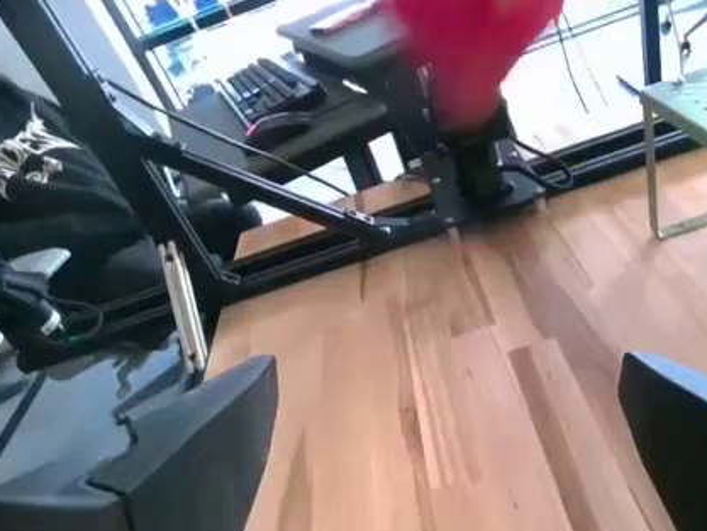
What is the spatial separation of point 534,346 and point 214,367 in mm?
345

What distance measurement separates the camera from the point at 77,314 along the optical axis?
0.769 m

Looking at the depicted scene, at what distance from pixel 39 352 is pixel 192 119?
0.646m

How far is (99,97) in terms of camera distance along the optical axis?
562 mm

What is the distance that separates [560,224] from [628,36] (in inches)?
121.65

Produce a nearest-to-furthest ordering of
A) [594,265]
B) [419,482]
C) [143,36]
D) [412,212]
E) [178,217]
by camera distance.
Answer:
[419,482] < [594,265] < [178,217] < [412,212] < [143,36]

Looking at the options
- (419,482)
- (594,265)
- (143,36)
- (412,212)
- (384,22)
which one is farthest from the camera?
(143,36)

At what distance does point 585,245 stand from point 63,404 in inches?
88.56

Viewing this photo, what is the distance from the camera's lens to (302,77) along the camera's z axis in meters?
1.072

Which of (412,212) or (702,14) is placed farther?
(702,14)

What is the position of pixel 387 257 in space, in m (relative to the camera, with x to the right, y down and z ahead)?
(0.043, -0.010, 0.665)

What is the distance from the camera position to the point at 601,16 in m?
3.173

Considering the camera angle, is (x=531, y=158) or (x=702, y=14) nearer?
(x=531, y=158)

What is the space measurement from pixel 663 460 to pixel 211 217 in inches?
29.19

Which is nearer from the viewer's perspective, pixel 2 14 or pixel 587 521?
pixel 587 521

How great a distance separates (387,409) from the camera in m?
0.471

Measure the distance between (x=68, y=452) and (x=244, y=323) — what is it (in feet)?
5.500

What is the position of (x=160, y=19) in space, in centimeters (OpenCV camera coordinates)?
(-115.8, -148.9, 348.1)

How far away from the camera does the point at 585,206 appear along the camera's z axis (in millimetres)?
599

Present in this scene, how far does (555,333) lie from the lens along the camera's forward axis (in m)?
0.467

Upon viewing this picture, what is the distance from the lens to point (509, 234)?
60.9 centimetres

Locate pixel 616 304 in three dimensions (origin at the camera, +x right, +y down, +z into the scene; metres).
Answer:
(0.234, 0.035, 0.467)

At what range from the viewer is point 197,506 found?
7.4 cm
